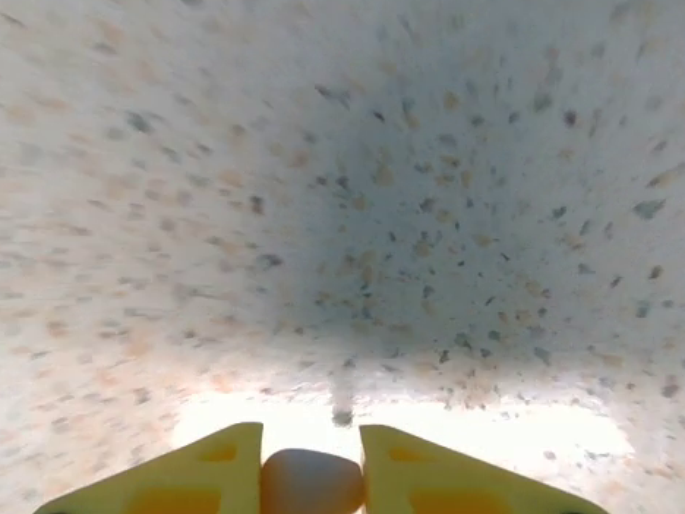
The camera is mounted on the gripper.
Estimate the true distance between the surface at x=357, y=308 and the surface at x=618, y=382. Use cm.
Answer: 5.1 centimetres
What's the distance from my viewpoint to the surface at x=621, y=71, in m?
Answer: 0.099 metres
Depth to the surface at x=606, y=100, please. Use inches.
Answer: 4.0 inches
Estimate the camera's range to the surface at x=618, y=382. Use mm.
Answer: 112 millimetres
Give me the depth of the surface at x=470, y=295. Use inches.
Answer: 4.4 inches
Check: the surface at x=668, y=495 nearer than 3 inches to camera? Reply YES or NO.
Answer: NO
